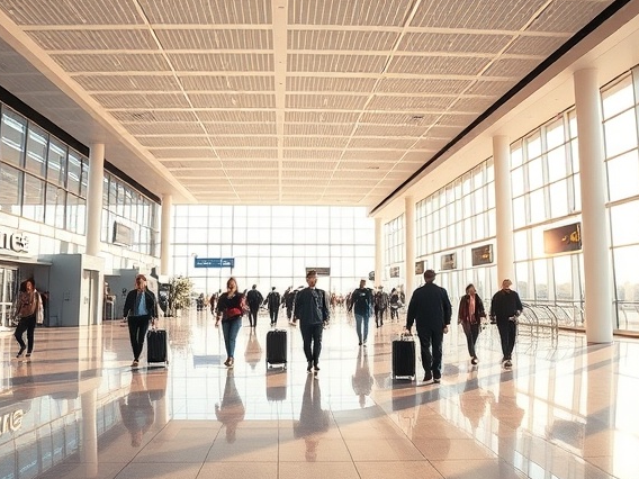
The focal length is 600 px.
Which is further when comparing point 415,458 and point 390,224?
point 390,224

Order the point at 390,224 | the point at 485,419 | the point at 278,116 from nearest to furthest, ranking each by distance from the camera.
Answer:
the point at 485,419 → the point at 278,116 → the point at 390,224

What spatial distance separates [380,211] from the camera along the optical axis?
46466mm

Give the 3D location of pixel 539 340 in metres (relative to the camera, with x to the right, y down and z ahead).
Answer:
(6.51, 2.98, 17.97)

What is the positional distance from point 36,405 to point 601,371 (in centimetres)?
857

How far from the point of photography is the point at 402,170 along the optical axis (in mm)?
32259

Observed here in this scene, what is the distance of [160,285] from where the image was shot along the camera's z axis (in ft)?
112

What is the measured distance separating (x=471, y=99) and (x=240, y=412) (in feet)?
53.9

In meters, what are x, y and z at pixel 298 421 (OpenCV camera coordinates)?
(-0.21, 1.82, 6.07)

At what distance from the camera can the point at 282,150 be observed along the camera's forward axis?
27.6m

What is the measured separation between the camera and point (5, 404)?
22.9ft

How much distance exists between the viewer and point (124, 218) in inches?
1399

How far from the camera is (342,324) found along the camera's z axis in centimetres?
2705

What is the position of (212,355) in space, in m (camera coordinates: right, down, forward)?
(-2.27, 2.46, 12.75)

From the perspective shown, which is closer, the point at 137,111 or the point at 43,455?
the point at 43,455

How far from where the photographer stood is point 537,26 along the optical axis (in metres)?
14.8

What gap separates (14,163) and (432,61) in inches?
604

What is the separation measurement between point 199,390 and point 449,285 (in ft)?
98.8

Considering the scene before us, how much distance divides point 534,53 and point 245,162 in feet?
54.7

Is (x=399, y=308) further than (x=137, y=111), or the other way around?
(x=399, y=308)

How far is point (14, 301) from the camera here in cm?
2349

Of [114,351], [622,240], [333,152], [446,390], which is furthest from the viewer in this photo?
[333,152]

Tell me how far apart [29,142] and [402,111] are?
559 inches
